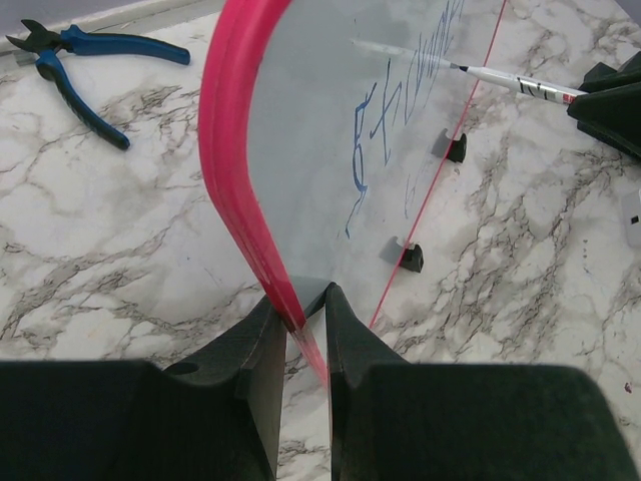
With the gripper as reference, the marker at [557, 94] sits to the right.
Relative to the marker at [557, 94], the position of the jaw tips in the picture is lower.
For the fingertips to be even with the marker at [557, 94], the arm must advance 144 mm.
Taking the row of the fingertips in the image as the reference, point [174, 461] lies below it.
